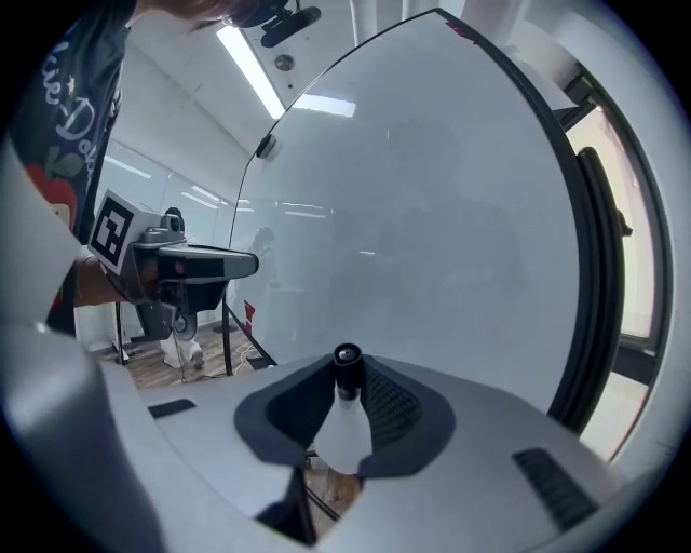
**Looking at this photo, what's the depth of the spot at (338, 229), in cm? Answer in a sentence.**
Along the camera's viewing axis, the spot at (338, 229) is 22.2 cm out.

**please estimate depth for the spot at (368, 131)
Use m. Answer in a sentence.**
The distance from the camera to the spot at (368, 131) is 0.193 m.

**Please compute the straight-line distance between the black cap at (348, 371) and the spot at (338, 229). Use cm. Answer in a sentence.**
The actual distance between the black cap at (348, 371) and the spot at (338, 229) is close to 17.8 cm.

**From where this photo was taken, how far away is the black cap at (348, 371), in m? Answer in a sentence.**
The z-distance from the camera to the black cap at (348, 371) is 0.096 m.

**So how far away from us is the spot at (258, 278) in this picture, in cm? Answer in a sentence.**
From the lens, the spot at (258, 278) is about 43.2 cm away.

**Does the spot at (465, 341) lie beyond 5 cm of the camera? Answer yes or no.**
Yes

